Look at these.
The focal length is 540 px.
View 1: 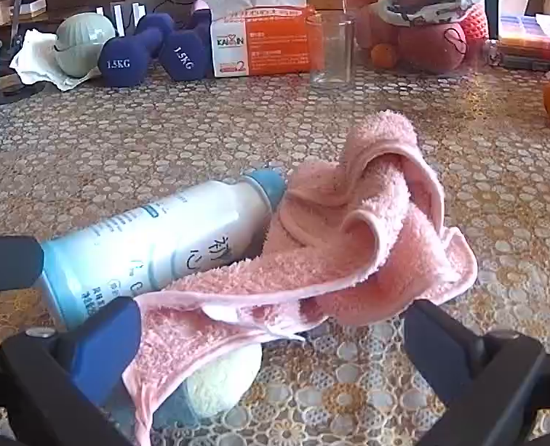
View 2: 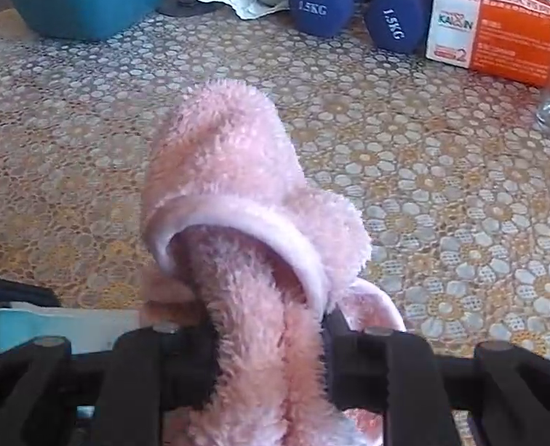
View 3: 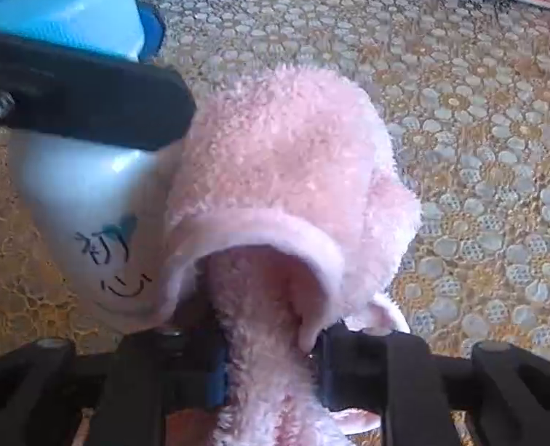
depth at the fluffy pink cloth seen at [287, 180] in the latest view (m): 0.112
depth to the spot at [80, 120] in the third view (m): 0.100
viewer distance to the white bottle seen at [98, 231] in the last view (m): 0.124
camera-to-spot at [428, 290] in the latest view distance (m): 0.229
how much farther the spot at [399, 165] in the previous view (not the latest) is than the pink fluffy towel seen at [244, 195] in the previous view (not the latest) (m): 0.246
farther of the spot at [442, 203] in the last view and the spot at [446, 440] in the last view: spot at [442, 203] in the last view
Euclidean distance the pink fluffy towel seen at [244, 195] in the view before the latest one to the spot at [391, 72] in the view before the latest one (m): 0.381
